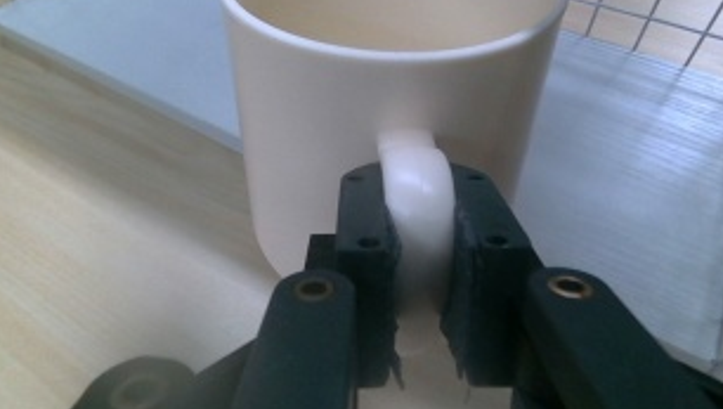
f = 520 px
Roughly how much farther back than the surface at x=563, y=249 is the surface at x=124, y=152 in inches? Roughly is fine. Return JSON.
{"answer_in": 2}
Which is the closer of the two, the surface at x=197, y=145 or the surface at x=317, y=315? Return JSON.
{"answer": "surface at x=317, y=315"}
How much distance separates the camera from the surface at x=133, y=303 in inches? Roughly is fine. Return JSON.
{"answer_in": 8}
